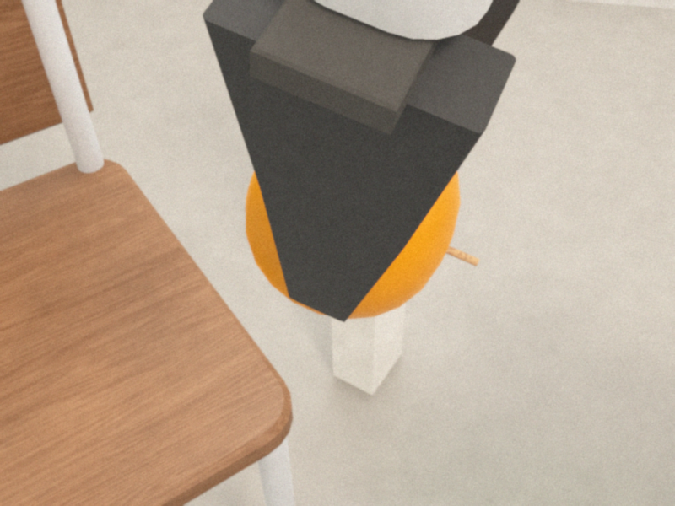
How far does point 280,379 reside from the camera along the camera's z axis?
642mm

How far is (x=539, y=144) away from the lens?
157.7cm

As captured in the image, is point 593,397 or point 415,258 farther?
point 593,397

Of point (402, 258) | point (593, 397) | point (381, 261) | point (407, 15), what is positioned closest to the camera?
point (407, 15)

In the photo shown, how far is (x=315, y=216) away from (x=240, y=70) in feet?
0.16

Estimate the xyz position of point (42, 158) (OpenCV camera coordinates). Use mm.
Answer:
(-606, -195, 1568)

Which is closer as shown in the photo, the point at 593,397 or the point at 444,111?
the point at 444,111

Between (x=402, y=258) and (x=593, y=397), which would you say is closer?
(x=402, y=258)

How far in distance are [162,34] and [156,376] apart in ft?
4.71

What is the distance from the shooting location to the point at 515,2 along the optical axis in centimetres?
19.5

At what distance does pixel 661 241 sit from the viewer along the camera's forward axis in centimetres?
138.1

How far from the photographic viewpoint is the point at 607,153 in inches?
61.24

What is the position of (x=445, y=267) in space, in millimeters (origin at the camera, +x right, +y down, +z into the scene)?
(189, 26, 1344)

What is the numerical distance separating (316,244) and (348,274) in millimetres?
12

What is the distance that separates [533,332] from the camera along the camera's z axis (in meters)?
1.24

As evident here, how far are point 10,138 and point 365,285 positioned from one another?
2.220 feet

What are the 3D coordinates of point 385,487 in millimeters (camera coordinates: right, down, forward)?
(66, 326, 1061)

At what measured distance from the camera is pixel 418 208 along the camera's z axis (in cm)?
13.8

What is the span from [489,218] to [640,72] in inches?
24.85

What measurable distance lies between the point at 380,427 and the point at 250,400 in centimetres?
53.8

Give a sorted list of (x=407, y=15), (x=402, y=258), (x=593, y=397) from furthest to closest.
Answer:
(x=593, y=397) > (x=402, y=258) > (x=407, y=15)

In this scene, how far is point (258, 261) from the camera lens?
0.23 metres

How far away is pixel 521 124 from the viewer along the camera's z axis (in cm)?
162.5
